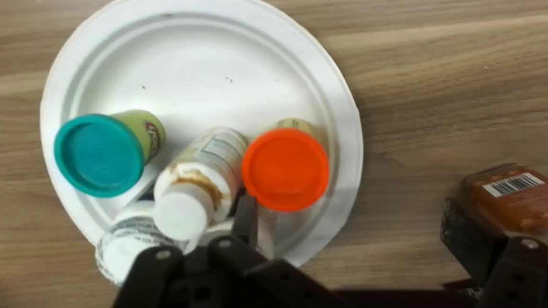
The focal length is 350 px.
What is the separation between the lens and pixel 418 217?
26.4cm

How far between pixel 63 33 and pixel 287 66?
0.491 ft

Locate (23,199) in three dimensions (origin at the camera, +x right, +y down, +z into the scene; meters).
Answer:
(-0.197, 0.036, 0.279)

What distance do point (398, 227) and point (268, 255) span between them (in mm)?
119

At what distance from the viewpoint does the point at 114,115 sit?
0.713ft

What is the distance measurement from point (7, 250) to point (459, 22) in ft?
1.268

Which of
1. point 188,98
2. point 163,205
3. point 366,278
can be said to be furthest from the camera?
point 366,278

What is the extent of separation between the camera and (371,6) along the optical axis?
0.713 ft

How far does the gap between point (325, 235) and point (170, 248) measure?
0.526ft

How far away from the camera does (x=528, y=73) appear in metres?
0.224

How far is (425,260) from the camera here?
0.277 meters

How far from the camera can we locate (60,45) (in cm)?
23.8

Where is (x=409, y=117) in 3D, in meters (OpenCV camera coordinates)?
(0.094, -0.025, 0.239)

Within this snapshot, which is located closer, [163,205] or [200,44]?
[163,205]

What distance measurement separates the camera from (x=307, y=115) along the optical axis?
239mm

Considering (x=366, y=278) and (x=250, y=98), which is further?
(x=366, y=278)

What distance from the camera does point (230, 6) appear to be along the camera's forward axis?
0.203 meters

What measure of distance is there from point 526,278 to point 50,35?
283 mm

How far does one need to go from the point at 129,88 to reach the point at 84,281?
0.180 meters

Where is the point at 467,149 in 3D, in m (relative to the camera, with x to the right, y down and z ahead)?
(0.138, -0.003, 0.244)

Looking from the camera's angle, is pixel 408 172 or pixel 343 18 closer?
pixel 343 18

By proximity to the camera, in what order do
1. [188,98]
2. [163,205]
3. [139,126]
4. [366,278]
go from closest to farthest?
[163,205], [139,126], [188,98], [366,278]

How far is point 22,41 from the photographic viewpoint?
0.783ft
